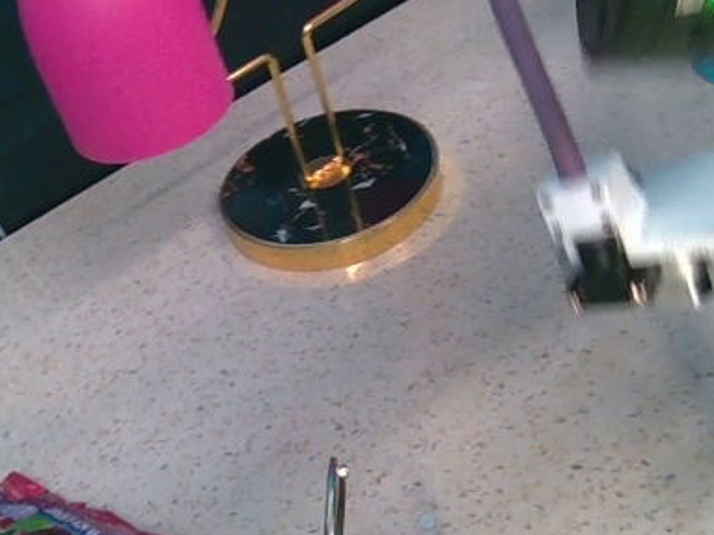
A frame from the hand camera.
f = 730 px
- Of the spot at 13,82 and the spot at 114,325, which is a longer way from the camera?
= spot at 13,82
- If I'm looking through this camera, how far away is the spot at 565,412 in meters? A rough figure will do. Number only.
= 0.35
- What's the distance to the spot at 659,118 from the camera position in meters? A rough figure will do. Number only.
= 0.50
